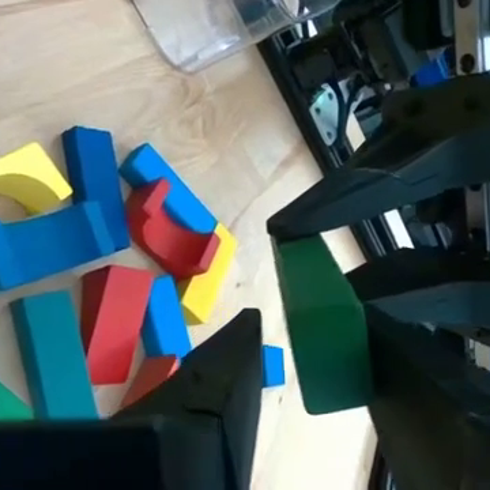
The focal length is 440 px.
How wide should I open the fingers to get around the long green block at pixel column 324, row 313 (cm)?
1.5
